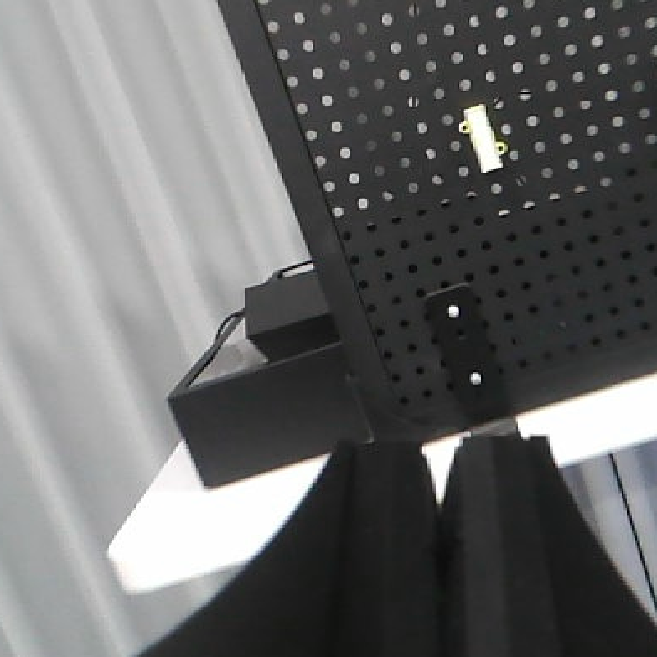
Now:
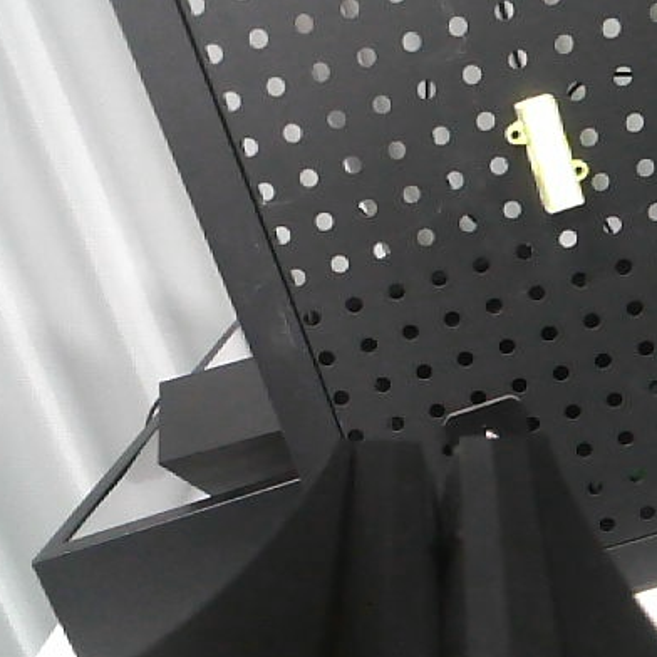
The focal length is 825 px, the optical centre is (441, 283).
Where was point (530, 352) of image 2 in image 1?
[475, 257]
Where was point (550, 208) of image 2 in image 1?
[483, 169]
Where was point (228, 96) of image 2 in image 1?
[300, 106]
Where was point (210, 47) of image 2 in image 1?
[290, 78]
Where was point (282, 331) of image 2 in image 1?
[329, 244]
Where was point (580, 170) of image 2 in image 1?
[501, 148]
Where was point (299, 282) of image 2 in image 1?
[339, 214]
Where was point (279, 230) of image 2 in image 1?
[327, 183]
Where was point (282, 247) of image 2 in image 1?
[329, 193]
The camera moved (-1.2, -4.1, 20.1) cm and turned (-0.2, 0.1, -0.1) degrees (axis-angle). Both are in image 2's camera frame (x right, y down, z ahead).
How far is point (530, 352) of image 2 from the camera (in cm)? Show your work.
In image 1: (475, 257)
Lens distortion: small
Without the rotation = (475, 257) rotated by (0.2, -0.1, 0.1) degrees = (474, 254)
Parallax in y = 254 - 352 = -98 px
Pixels from centre = 254 - 283 = -29 px
Depth = (focal length × move down - pixels from centre × move ahead) / parallax = (825 × (-4.1) - (-29) × 20.1) / (-98) = (-3382.5 - (-582.9)) / (-98) = -2799.6 / (-98) = 28.6 cm
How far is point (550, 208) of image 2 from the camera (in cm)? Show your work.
In image 1: (483, 169)
Lens distortion: small
Without the rotation = (483, 169) rotated by (0.2, -0.1, 0.1) degrees = (482, 166)
Parallax in x = 482 - 550 = -68 px
Pixels from centre = 482 - 441 = 41 px
Depth = (focal length × move right - pixels from centre × move ahead) / parallax = (825 × (-1.2) - 41 × 20.1) / (-68) = (-990 - 824.1) / (-68) = -1814.1 / (-68) = 26.7 cm
